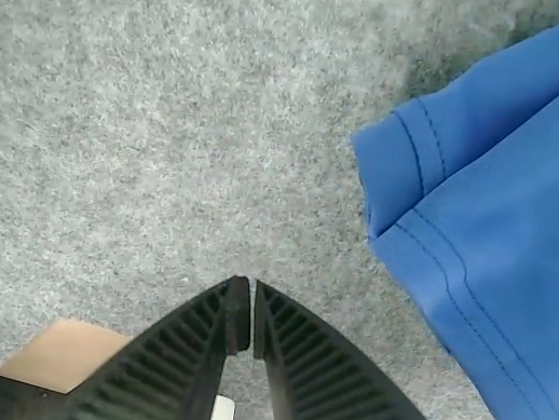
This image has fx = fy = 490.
### Depth to the flat blue shirt at <510, 276>, please. In cm, please.
17 cm

### Quick one: depth of pixel <60, 21> in cm?
19 cm

### What is the distance between the camera and pixel <215, 236> in cm?
22 cm

